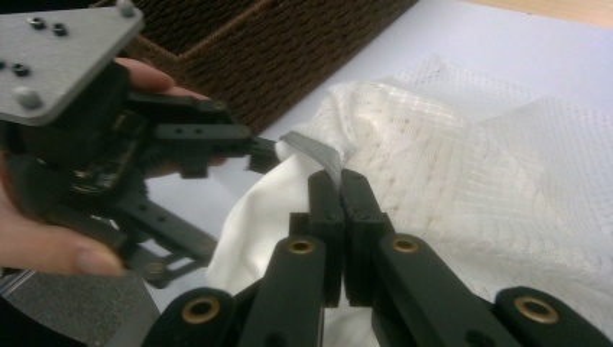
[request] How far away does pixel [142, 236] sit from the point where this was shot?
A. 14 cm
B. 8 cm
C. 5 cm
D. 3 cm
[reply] A
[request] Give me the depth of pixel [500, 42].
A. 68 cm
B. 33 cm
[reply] B
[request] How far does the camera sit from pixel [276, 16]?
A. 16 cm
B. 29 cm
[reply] B
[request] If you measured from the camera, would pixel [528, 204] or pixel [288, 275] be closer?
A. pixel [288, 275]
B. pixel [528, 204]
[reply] A
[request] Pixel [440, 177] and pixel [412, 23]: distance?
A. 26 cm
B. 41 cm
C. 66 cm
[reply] A
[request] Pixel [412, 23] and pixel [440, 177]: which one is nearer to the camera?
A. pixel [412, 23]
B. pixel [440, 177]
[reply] B
